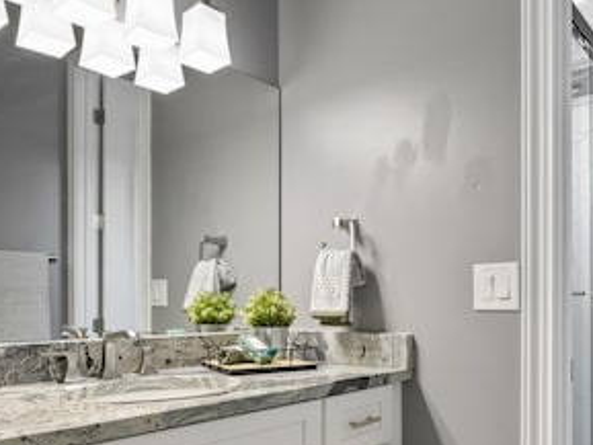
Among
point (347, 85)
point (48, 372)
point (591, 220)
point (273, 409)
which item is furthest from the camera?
point (591, 220)

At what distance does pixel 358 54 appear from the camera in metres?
1.87

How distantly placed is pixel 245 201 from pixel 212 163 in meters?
0.17

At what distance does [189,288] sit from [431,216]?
2.62ft

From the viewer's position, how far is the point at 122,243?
1708mm

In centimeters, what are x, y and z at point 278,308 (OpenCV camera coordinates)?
(-5, 28, 177)

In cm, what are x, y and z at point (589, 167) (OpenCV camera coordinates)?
(122, -22, 230)

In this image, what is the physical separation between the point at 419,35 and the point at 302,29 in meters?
0.51

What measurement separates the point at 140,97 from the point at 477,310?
45.9 inches

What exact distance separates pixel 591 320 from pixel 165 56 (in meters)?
1.87

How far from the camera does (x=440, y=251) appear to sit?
156 centimetres

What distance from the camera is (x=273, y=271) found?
6.57 feet

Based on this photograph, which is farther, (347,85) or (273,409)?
(347,85)

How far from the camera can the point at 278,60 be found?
214 centimetres

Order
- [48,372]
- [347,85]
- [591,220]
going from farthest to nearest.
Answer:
[591,220], [347,85], [48,372]

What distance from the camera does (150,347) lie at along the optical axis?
1673 mm

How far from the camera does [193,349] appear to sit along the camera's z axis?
177 cm

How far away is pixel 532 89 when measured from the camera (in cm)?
142

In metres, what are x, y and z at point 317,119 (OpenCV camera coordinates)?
(0.08, -0.33, 1.96)

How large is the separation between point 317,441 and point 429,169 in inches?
32.0

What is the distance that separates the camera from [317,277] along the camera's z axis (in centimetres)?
176

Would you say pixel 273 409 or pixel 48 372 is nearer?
pixel 273 409

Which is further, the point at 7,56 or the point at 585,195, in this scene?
the point at 585,195
